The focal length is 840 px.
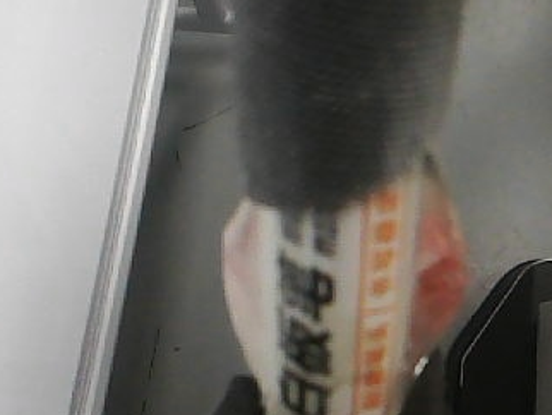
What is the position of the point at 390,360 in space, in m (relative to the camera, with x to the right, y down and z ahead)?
(0.011, 0.015, 0.082)

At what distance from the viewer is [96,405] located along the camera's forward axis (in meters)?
0.384

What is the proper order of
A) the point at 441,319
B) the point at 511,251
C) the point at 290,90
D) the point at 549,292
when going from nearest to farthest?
1. the point at 290,90
2. the point at 441,319
3. the point at 549,292
4. the point at 511,251

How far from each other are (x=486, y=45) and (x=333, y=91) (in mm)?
1254

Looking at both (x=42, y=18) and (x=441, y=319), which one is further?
(x=42, y=18)

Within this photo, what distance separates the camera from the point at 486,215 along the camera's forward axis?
1.160 m

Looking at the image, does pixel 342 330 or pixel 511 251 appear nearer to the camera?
pixel 342 330

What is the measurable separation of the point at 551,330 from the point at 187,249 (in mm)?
466

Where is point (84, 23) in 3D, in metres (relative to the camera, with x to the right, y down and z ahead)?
(-0.090, -0.086, 0.411)

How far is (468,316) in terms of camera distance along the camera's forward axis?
3.595 feet

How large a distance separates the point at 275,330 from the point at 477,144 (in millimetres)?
1160

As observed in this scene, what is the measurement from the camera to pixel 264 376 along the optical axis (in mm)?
89

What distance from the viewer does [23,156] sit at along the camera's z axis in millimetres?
375

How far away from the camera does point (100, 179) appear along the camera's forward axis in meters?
0.409

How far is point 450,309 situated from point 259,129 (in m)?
0.030

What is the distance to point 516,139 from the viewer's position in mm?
1196

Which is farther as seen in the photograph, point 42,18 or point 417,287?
point 42,18

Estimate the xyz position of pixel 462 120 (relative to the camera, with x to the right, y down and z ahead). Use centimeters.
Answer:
(27.1, -12.6, 121.6)

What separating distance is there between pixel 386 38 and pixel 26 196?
0.333m

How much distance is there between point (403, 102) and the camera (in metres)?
0.065

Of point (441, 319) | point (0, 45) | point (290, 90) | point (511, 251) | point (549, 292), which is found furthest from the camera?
point (511, 251)

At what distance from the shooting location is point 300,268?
0.075 metres
